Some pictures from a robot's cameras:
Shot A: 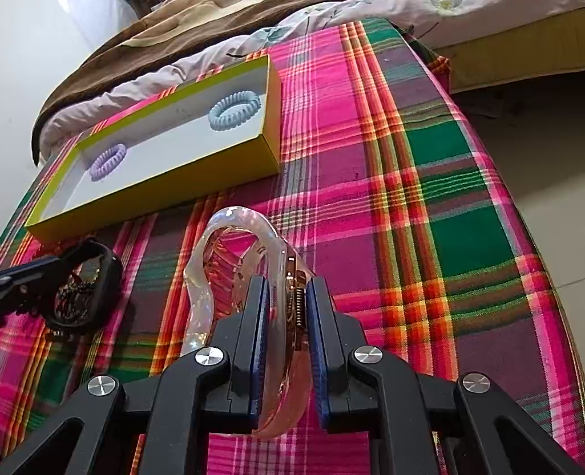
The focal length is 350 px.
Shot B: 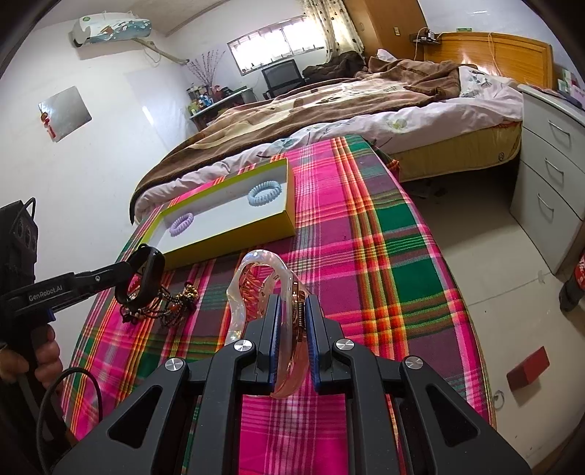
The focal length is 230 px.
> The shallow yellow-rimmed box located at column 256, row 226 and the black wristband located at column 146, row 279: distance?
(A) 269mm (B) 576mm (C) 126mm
(C)
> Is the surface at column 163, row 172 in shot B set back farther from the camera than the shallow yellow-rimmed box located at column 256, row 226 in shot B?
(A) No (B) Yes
(B)
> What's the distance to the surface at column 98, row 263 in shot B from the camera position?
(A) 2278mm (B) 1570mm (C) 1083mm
(C)
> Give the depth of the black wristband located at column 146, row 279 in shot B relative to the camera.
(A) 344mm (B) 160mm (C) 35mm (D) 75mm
(B)
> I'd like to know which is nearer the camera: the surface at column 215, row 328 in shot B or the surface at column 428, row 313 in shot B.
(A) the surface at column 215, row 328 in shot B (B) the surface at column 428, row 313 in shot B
(B)
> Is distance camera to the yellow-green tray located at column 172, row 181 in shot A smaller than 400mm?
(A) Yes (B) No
(A)
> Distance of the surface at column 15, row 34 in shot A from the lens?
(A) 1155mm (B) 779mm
(A)
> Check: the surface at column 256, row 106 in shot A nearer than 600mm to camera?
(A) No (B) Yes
(B)
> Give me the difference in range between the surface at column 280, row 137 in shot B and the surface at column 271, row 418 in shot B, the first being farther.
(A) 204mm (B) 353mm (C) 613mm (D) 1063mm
(C)
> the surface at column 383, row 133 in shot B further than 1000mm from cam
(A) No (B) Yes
(A)
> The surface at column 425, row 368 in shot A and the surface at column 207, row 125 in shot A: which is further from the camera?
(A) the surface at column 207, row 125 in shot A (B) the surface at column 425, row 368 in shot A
(A)
